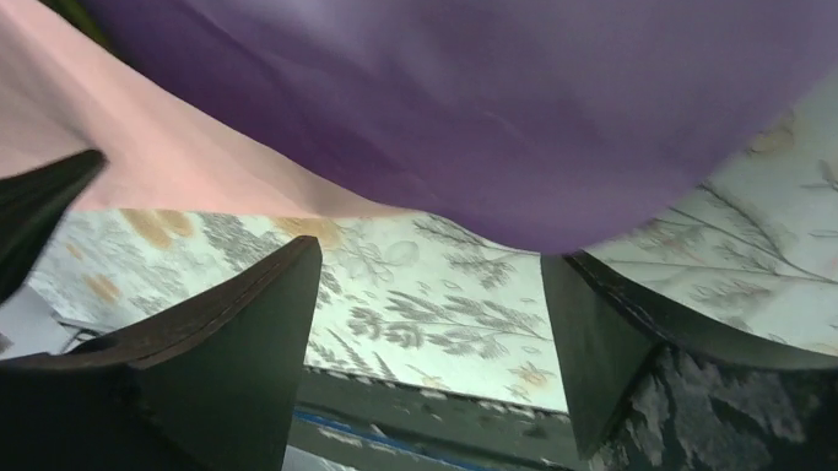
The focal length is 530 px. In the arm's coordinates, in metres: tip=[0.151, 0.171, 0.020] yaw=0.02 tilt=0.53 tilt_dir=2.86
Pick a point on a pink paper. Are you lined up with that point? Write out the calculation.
Pink paper: pixel (55, 99)
Where the gripper would land: (458, 214)
Gap right in the picture ≈ -0.211 m
Gap up in the picture ≈ -0.019 m (measured parallel to the ground, though from here the point appears above the landing spot)
Picture right, in the arm's axes = (cos(yaw), sin(yaw)) = (cos(0.02), sin(0.02)) = (1.000, 0.020)
Picture up, in the arm's axes = (-sin(yaw), cos(yaw)) = (-0.020, 1.000)
Move = gap right × picture right + gap up × picture up = -0.211 × (1.000, 0.020) + (-0.019) × (-0.020, 1.000) = (-0.211, -0.023) m
Goal = tip + move = (0.151, 0.171) + (-0.211, -0.023) = (-0.060, 0.148) m
Distance to move = √((-0.211)² + (-0.023)²) = 0.212 m
Lined up (within 0.02 m)? 0.212 ≥ 0.02, so no
